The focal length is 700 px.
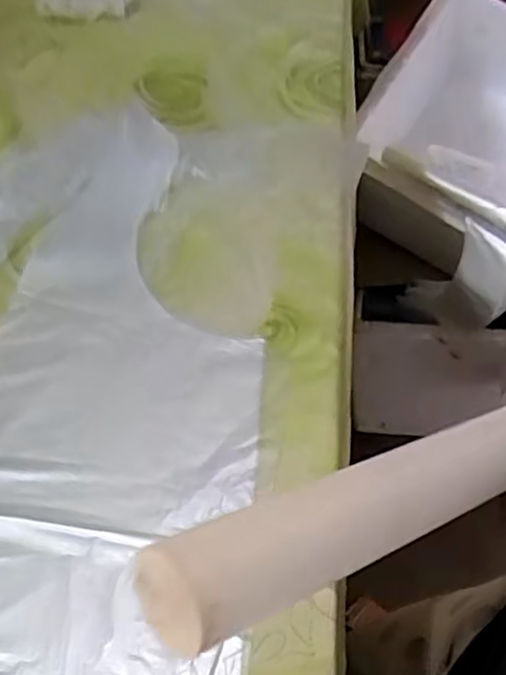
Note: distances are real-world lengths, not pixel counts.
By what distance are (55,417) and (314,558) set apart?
0.266 m

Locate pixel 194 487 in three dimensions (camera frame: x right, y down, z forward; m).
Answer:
(-0.035, 0.091, 0.423)

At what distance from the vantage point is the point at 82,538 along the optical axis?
0.409 m

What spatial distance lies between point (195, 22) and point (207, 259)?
0.278 metres

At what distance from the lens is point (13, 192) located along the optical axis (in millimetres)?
580

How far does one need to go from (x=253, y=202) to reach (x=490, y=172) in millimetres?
553

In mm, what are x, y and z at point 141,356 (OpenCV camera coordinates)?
(-71, 17, 490)

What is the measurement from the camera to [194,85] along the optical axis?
0.662 metres

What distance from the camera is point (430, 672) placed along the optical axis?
1.397 feet

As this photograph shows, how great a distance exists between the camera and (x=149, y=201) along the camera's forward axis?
56.5 centimetres

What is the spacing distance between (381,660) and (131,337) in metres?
0.284

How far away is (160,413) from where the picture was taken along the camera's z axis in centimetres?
46.0

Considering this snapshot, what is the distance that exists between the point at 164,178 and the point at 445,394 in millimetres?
606

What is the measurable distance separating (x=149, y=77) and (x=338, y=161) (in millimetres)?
186

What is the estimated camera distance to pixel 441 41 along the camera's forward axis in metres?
0.945

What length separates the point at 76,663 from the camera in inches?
14.27

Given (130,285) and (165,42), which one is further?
(165,42)

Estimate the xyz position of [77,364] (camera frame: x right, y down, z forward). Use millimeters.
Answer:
(-111, 23, 490)

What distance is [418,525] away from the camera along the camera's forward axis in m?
0.282

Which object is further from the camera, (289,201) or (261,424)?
(289,201)

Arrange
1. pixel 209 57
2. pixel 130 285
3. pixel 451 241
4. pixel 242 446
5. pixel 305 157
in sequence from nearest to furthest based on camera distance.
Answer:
pixel 242 446 → pixel 130 285 → pixel 305 157 → pixel 209 57 → pixel 451 241

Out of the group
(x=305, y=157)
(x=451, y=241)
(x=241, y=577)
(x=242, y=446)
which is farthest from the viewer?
(x=451, y=241)

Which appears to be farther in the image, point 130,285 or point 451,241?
point 451,241
